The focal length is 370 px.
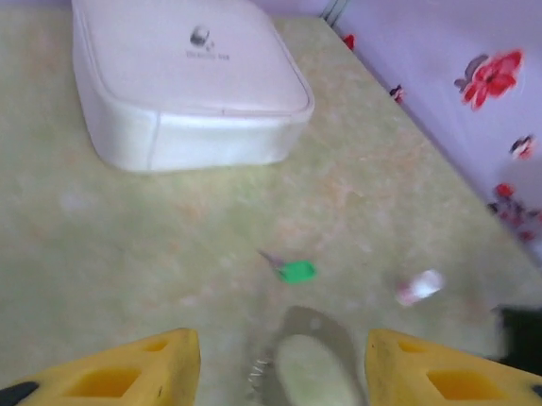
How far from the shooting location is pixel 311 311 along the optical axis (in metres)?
0.403

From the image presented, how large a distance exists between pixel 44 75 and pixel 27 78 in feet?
0.062

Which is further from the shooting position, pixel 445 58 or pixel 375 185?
pixel 445 58

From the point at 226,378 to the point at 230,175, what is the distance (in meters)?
0.235

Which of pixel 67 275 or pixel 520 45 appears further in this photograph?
pixel 520 45

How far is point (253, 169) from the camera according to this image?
0.486 meters

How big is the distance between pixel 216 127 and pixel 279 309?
0.203m

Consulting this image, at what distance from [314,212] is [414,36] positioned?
486 mm

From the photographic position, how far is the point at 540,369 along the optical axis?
17.7 cm

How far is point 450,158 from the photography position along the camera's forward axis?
29.48 inches

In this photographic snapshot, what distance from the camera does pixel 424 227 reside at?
56.3 cm

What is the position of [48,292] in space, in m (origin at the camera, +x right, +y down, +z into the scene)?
(-0.188, 0.075, 0.313)

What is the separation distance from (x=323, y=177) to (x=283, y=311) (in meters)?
0.215

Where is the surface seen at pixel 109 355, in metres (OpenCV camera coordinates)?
(-0.033, 0.031, 0.075)

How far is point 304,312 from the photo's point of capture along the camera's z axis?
0.399 m

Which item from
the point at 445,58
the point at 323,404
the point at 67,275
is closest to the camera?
the point at 67,275

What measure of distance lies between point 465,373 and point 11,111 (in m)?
0.467

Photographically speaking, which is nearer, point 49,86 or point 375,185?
point 49,86

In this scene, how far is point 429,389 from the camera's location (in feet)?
0.204

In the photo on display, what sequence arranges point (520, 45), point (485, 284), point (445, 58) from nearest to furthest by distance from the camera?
point (485, 284) < point (520, 45) < point (445, 58)

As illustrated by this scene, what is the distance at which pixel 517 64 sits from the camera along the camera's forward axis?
24.37 inches

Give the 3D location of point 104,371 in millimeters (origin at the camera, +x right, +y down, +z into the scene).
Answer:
(-32, 33, 72)

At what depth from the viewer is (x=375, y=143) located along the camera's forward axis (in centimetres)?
63.5
